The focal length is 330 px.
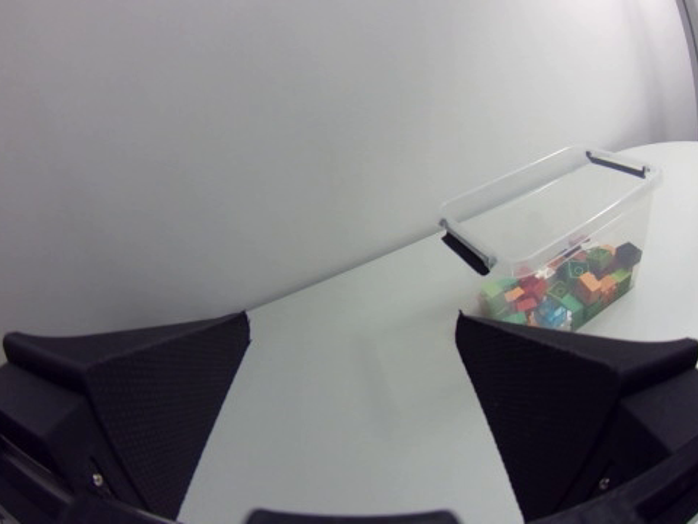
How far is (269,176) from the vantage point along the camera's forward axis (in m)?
0.648

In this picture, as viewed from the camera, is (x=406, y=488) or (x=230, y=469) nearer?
(x=406, y=488)

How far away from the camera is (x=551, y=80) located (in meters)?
0.612

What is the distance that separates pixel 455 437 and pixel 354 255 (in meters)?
0.489

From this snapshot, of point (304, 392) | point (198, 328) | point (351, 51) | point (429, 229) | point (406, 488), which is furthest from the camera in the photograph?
point (429, 229)

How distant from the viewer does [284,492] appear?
0.330 meters

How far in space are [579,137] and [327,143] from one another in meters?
0.674

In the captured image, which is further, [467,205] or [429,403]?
[467,205]

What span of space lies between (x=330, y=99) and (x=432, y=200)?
312 mm

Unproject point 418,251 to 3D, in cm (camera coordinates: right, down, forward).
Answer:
(14.9, -2.3, 70.2)

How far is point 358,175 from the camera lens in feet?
2.201

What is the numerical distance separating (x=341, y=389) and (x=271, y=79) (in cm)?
56.8

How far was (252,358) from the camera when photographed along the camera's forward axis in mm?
598

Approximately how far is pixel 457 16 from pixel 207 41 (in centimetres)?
52.8

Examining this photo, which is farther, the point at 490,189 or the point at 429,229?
the point at 429,229

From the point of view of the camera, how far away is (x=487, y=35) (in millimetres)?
558

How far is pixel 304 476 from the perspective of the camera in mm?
344

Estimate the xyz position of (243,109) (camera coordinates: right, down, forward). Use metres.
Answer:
(-0.211, -0.298, 0.580)

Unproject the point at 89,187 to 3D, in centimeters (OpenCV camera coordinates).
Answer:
(-61.5, -16.3, 58.7)

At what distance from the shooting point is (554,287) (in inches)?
11.44

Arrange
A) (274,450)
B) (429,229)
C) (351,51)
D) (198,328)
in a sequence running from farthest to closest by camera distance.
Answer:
(429,229) → (351,51) → (274,450) → (198,328)

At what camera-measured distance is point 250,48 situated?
0.526 m

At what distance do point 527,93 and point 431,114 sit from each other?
0.867 feet
